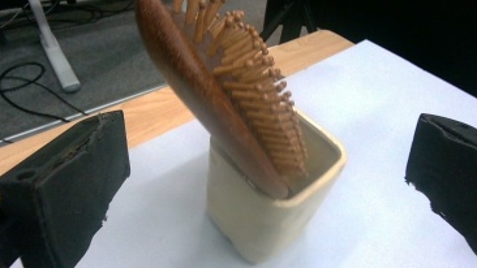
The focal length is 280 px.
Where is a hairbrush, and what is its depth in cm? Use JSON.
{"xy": [207, 50], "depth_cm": 10.4}
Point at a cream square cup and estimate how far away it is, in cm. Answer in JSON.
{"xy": [261, 221], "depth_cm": 19.1}
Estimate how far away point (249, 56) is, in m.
0.106
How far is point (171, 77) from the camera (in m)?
0.101
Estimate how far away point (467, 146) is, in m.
0.068
